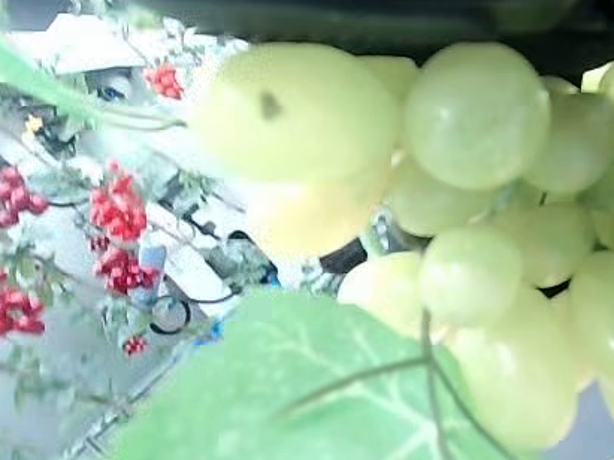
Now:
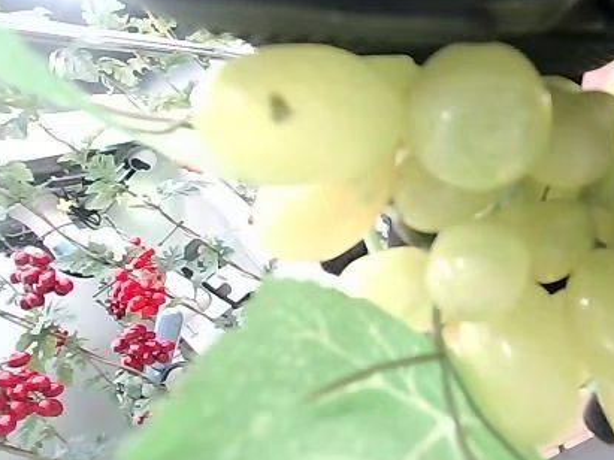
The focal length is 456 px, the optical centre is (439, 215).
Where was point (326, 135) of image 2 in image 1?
moved
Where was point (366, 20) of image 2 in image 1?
on the gripper
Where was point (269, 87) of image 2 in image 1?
moved
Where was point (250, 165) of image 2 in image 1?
moved
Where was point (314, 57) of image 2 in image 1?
moved
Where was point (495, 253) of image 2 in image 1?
moved
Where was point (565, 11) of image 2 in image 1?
on the gripper
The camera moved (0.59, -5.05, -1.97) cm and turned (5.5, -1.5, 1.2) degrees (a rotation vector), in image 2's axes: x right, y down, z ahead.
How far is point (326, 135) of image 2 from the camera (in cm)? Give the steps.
Same point in image 1: it moved, so can't triangulate
Depth ~ 6.3 cm
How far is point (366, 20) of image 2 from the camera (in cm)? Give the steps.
Same point in image 1: it moves with the camera, so can't triangulate
Depth ~ 6.1 cm
